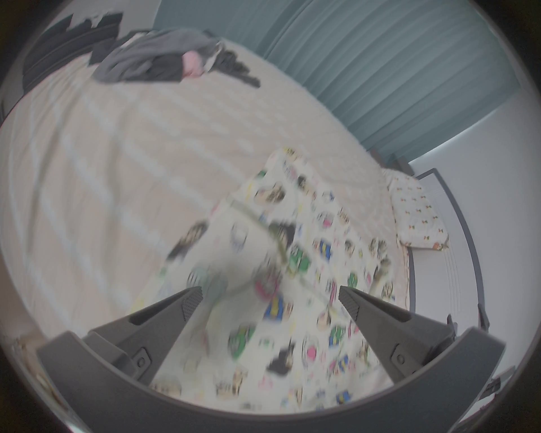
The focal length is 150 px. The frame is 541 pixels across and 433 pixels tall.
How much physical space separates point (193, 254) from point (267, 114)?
0.410m

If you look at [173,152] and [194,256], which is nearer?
[194,256]

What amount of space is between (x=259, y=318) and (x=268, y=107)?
52.3 cm

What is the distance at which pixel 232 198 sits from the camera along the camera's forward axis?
210mm

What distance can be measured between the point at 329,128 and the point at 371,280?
0.675 m

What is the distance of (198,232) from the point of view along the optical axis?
170 mm

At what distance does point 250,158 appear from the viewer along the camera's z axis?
26.2 centimetres

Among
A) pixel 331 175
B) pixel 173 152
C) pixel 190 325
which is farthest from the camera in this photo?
pixel 331 175

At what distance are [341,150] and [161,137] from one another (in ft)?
2.146

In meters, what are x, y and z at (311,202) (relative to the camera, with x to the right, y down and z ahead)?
(0.084, -0.028, 0.287)

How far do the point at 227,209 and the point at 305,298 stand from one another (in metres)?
0.179

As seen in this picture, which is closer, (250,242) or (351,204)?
(250,242)

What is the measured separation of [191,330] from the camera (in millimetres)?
122

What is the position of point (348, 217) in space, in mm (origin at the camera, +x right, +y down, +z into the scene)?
(219, 4, 374)

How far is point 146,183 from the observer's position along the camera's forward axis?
0.154 metres

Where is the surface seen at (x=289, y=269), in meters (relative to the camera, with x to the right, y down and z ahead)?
(0.029, 0.078, 0.207)

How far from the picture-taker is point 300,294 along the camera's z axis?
0.668 ft

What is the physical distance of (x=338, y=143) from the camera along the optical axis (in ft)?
1.939

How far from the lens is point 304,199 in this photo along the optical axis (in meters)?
0.277

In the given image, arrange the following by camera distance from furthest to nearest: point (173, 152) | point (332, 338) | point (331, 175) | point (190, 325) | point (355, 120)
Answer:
1. point (355, 120)
2. point (331, 175)
3. point (332, 338)
4. point (173, 152)
5. point (190, 325)

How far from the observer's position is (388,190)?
82.5 centimetres

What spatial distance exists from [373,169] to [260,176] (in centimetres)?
91.0

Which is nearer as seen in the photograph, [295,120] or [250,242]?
[250,242]
